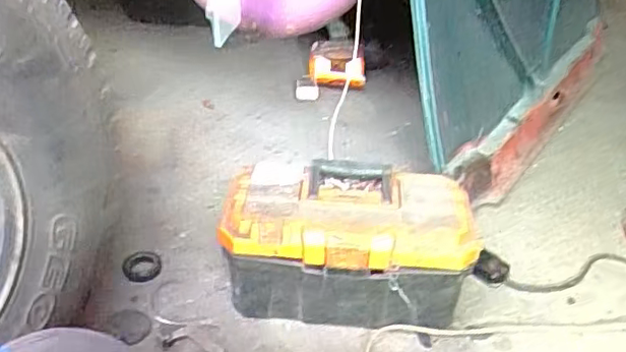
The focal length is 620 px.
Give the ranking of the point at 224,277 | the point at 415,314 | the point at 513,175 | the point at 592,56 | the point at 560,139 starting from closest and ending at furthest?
the point at 415,314
the point at 224,277
the point at 513,175
the point at 560,139
the point at 592,56

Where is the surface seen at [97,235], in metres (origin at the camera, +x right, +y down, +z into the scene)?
(-0.281, 0.077, 0.809)

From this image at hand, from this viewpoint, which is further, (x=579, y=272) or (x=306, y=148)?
(x=306, y=148)

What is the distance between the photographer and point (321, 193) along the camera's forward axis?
1004mm

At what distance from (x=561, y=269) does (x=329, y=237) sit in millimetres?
520

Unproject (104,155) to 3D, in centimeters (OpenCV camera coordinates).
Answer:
(-26.3, -2.6, 78.2)

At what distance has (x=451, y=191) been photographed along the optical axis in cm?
100.1

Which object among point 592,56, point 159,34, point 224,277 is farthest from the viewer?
point 159,34

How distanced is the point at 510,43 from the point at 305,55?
0.884 metres

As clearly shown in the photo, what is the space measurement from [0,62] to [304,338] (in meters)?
0.618

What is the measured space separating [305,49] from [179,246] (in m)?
1.154

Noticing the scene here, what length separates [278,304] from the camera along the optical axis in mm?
1006

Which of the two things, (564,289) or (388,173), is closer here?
(388,173)

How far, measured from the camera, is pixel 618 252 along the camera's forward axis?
121.2cm

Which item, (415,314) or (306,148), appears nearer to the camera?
(415,314)

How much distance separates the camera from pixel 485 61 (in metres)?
1.376

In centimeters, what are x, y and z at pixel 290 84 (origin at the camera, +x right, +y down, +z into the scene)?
(-8.1, -32.3, 220.4)

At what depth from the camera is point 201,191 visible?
1.367m

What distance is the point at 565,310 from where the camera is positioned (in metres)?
1.085

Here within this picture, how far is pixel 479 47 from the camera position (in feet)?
4.398

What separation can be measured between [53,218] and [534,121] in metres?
1.211

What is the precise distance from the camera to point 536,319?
3.494 feet

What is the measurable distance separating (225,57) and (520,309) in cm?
137.4
